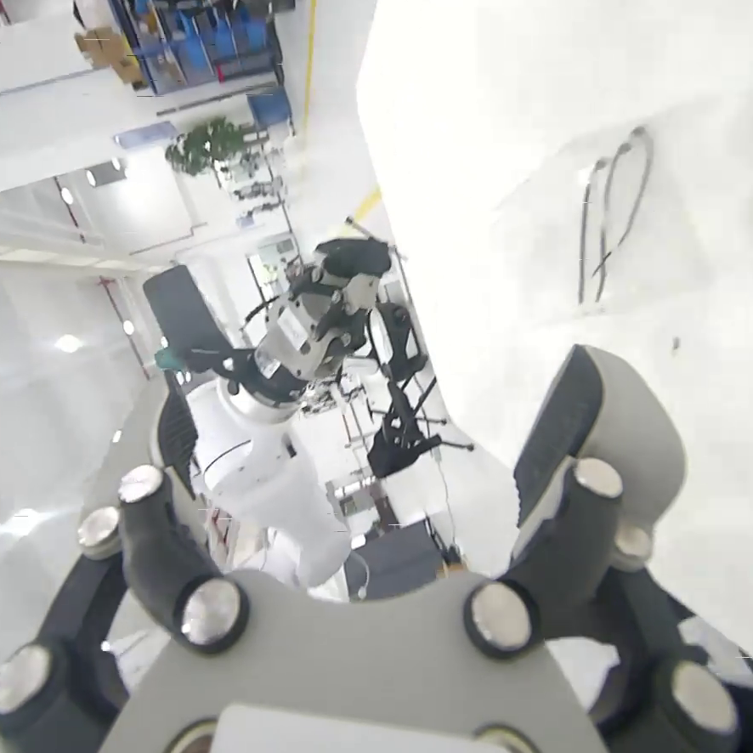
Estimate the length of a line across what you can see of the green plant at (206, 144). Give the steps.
True size ≈ 111.9 cm
Edges: (169, 163), (241, 128)
Apparent size = √((241 − 169)² + (163 − 128)²) = 80 px
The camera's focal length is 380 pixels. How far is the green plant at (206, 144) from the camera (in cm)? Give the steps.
Distance from the camera = focal length × true size / apparent size = 380 × 111.9 / 80 = 531.5 cm
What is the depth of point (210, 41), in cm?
420.7
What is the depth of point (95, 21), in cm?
396.4
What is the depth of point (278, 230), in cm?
640.1
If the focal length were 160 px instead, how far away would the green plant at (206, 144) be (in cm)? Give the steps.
Distance from the camera = focal length × true size / apparent size = 160 × 111.9 / 80 = 223.8 cm
